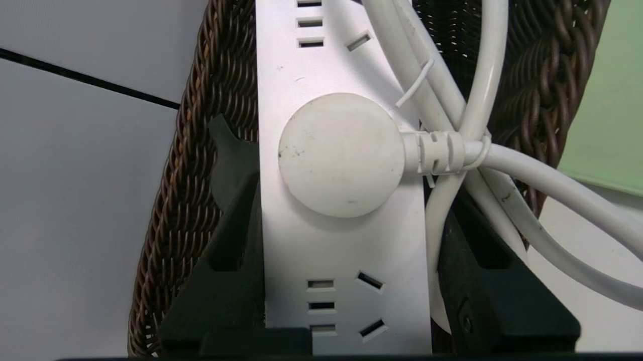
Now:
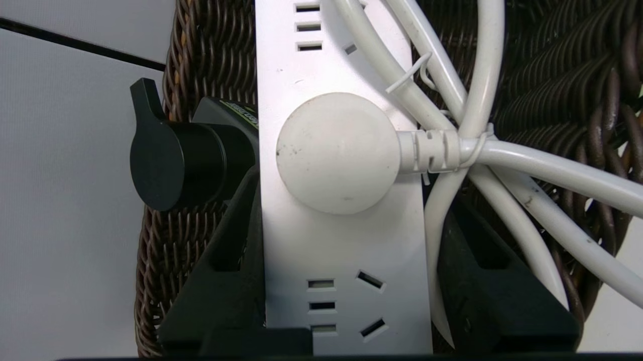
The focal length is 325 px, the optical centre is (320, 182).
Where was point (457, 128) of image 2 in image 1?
on the gripper
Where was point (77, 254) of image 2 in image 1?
[84, 265]
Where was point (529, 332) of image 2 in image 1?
on the gripper
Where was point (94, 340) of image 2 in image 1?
[88, 347]
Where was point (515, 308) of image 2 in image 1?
on the gripper
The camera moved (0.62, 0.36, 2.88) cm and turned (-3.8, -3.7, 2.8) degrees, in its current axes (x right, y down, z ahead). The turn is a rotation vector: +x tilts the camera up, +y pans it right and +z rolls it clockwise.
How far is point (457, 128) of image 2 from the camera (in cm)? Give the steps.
Match in image 1: it moves with the camera, so can't triangulate
Estimated depth ≈ 9.9 cm
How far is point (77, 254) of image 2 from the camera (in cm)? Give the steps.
Match in image 1: (84, 265)
Lens distortion: small
With the camera's turn undone = (84, 265) rotated by (3.8, 3.7, -2.8) degrees = (121, 250)
Disparity in x = 121 - 77 = 44 px
Pixels from centre = 121 - 320 = -199 px
Depth = (focal length × move right - pixels from centre × move ahead) / disparity = (325 × 0.62 - (-199) × 2.88) / 44 = (201.5 - (-573.12)) / 44 = 774.62 / 44 = 17.6 cm
